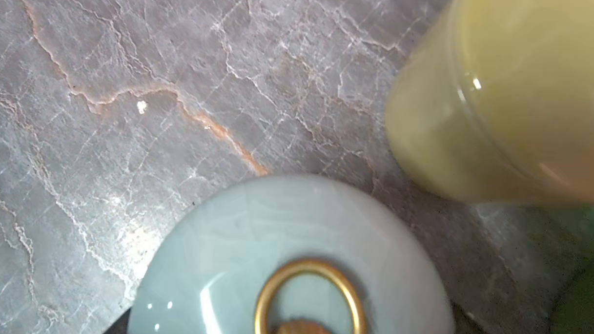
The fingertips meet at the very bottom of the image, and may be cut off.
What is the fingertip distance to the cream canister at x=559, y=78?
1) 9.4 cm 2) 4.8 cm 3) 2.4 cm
1)

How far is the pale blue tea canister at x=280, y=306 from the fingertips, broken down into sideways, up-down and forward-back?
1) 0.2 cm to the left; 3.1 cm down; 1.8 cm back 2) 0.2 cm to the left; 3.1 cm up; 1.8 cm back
2)

